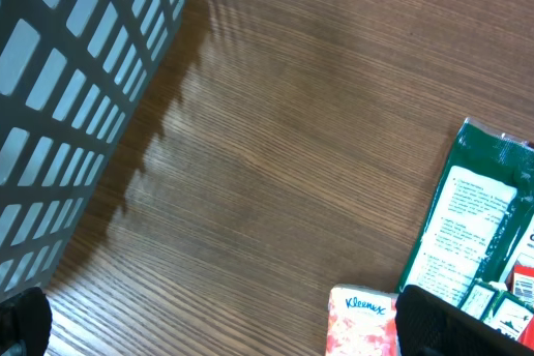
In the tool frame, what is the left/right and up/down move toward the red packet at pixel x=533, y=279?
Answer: Move the gripper 0.248m to the right and 0.112m down.
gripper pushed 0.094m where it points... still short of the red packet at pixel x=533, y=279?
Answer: yes
